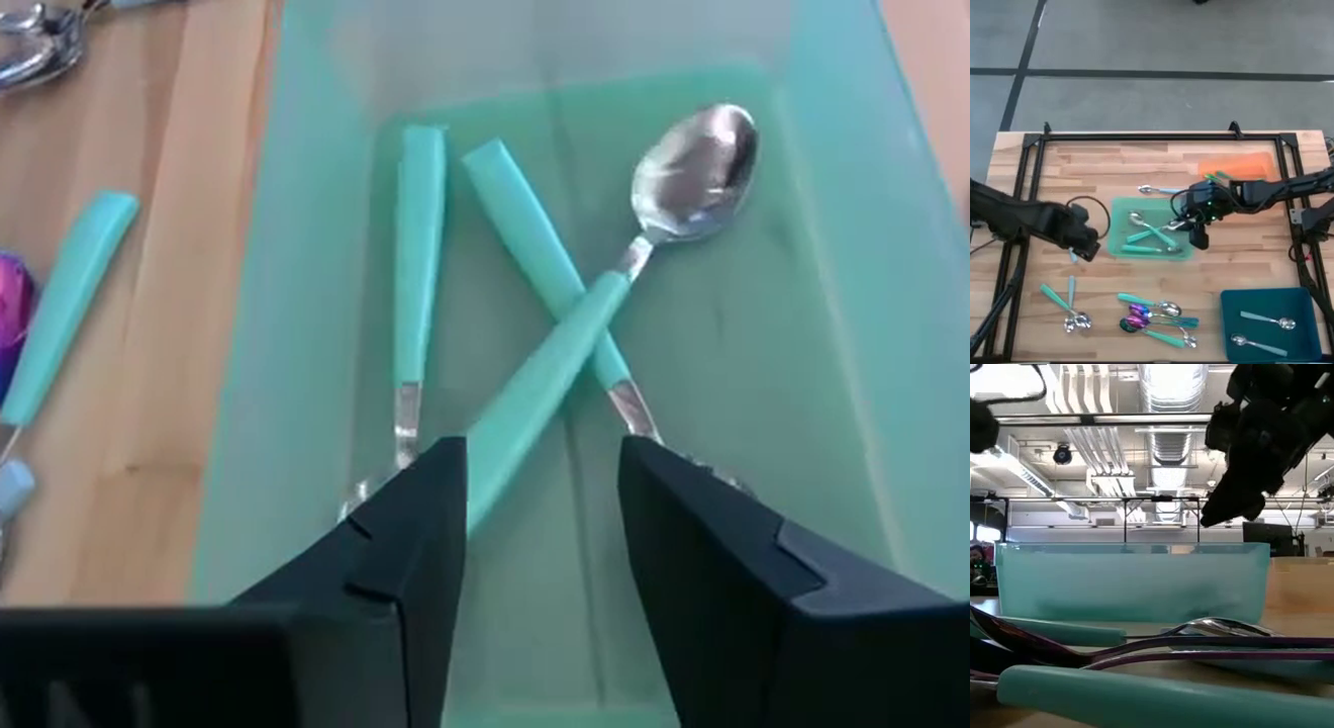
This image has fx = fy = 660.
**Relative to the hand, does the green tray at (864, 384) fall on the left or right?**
right

